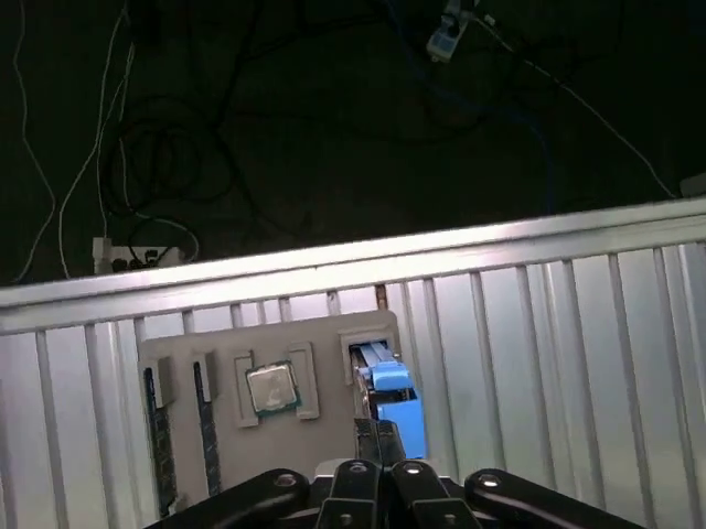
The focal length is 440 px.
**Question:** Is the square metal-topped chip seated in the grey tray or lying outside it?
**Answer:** Seated in the tray

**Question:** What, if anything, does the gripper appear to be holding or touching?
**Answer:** The gripper's tips are at the blue item at the right side of the grey tray, but it is unclear whether they are touching it.

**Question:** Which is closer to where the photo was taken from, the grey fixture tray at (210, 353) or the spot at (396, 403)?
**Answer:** spot at (396, 403)

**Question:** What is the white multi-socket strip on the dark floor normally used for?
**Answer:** Supplying electrical power to devices

